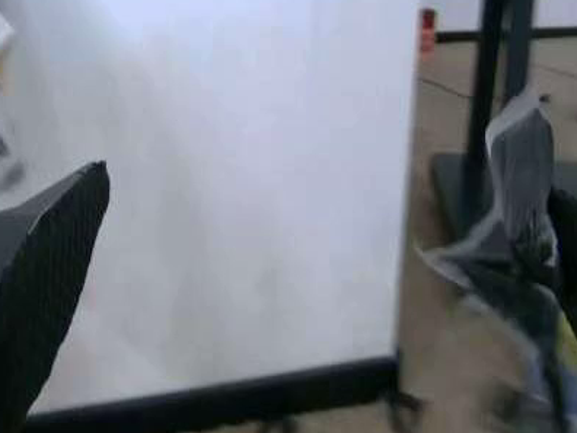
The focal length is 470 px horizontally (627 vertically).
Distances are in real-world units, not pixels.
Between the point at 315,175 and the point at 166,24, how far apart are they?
209 millimetres

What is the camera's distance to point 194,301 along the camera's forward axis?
0.562 meters

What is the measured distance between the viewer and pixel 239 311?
581 mm

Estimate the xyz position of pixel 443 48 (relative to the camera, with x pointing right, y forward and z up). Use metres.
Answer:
(0.799, 2.484, 0.655)

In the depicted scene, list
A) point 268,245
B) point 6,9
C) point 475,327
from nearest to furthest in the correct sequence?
point 6,9
point 268,245
point 475,327

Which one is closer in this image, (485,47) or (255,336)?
(255,336)

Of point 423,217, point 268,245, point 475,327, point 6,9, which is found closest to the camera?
point 6,9

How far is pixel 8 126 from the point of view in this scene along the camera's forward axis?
440 mm

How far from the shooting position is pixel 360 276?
24.04 inches

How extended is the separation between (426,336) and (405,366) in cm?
7.5

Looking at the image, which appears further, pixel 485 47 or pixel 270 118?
pixel 485 47

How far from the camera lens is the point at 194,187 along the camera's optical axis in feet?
1.702

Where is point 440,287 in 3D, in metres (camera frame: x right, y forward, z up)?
(0.265, 0.865, -0.093)

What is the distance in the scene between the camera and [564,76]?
2171 millimetres

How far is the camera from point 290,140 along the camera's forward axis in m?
0.532

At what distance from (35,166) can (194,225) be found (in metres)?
0.173

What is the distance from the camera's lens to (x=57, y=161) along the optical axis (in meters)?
0.471

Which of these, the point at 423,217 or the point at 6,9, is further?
the point at 423,217

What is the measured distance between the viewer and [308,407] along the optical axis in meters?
0.642

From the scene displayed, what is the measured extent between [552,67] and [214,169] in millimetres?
2268

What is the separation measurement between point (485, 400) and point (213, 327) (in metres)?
0.387

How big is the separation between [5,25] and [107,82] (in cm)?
9.9

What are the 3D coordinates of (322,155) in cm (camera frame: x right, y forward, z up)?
(3.7, 54.7, 5.3)
